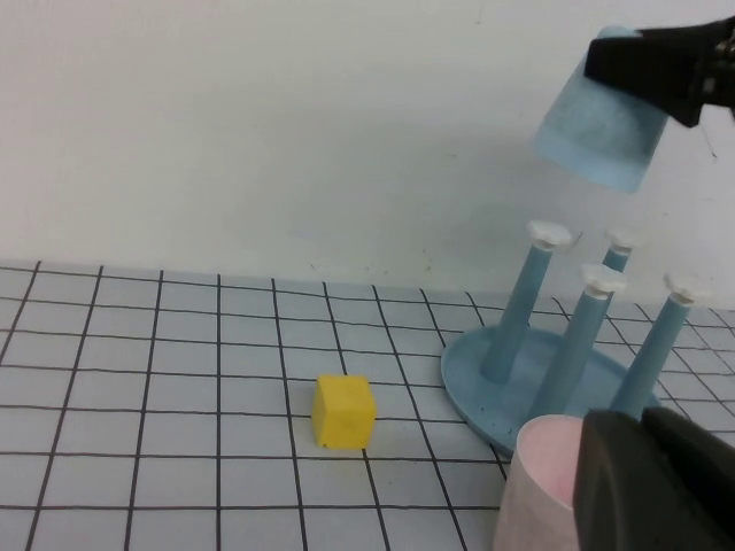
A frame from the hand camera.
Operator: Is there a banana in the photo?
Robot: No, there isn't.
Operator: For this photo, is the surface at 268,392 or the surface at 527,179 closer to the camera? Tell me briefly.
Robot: The surface at 268,392, by the look of it.
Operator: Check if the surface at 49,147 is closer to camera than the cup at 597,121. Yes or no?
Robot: no
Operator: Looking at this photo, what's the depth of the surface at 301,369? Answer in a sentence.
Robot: The depth is 497 mm.
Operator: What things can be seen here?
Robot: A block, two cups, a rack with upright posts, a gridded surface and dark gripper fingers.
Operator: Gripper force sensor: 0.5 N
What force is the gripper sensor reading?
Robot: The gripper force sensor reads 0.5 N.
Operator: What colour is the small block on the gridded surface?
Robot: The block is yellow.
